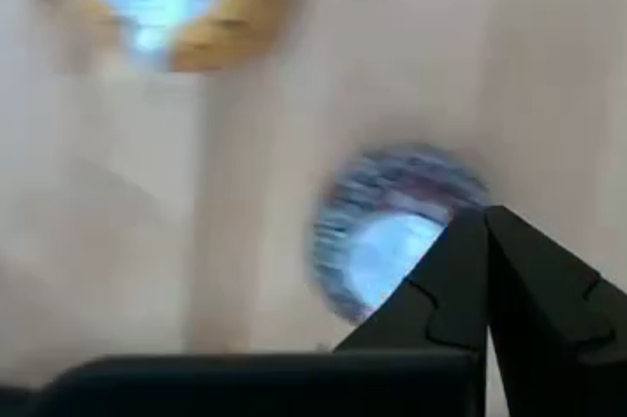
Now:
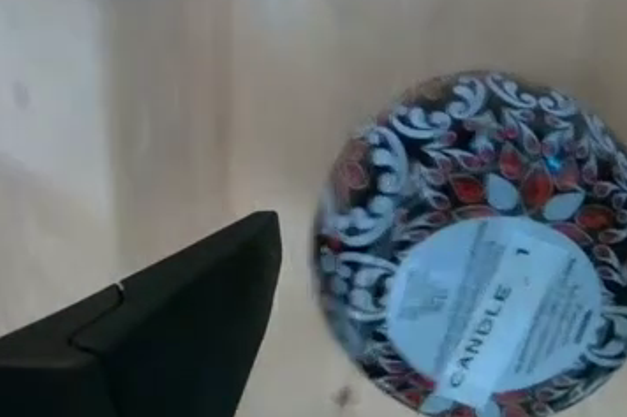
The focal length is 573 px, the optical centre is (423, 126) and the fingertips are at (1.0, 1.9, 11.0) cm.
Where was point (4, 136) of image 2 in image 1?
[132, 169]
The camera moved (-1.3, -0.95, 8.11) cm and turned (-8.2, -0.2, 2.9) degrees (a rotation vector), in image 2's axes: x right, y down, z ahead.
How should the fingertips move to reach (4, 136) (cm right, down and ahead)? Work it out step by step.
Match in image 1: (132, 169)
Lens distortion: small
With the camera's turn undone = (132, 169) rotated by (8.2, 0.2, -2.9) degrees = (136, 101)
Shift in x = 136 - 4 = 132 px
Pixels from centre = 136 - 423 = -287 px
Depth = (focal length * move right - pixels from centre * move ahead) / shift = (573 * (-1.3) - (-287) * 8.11) / 132 = (-744.9 - (-2327.57)) / 132 = 1582.67 / 132 = 12.0 cm
Right of the camera = (x - centre x) * depth / focal length = (4 - 423) * 12.0 / 573 = -8.8 cm
Down from the camera = (y - centre y) * depth / focal length = (136 - 126) * 12.0 / 573 = 0.2 cm
From the fingertips = (right, down, depth) - fingertips = (-8.8, 0.2, 12.0) - (1.0, 1.9, 11.0) = (-9.8, -1.7, 1.0) cm
Would closing now pinch that exact spot? no
